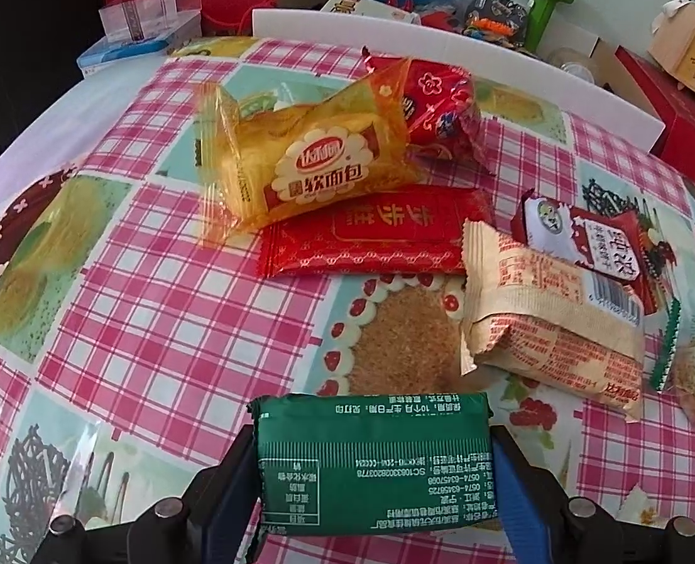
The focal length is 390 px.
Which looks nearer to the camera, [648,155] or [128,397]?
[128,397]

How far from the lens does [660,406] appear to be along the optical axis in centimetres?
14.4

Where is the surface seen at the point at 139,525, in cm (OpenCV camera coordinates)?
(-4.6, 5.0, 6.1)

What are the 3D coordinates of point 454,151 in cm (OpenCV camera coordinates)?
(5.4, -6.9, 18.8)

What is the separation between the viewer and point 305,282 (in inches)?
6.70

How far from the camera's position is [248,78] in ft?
0.798

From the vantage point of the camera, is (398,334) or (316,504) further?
(398,334)

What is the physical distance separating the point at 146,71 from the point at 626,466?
44.6cm

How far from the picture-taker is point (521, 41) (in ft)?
1.429

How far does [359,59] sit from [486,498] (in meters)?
0.289

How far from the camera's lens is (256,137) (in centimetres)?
14.5

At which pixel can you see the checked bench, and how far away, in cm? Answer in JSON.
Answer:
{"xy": [134, 328], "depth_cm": 15.3}

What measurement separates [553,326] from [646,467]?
0.314 feet

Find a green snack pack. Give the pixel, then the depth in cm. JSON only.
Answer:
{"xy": [373, 460], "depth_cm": 9.7}

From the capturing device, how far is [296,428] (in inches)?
4.01

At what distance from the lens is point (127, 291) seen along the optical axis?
0.537ft

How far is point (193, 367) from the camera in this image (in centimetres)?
14.5

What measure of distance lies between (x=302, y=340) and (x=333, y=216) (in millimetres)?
60

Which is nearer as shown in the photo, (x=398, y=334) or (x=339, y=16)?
(x=398, y=334)
